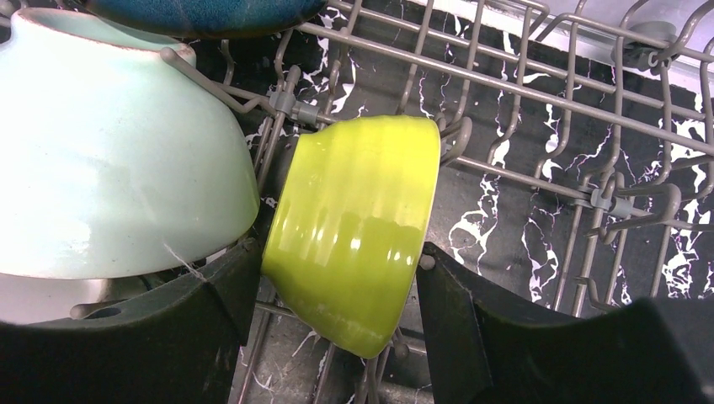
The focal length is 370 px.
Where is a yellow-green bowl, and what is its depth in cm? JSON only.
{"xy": [348, 231], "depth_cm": 12.2}
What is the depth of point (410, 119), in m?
0.140
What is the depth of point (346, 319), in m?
0.127
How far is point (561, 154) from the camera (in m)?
0.236
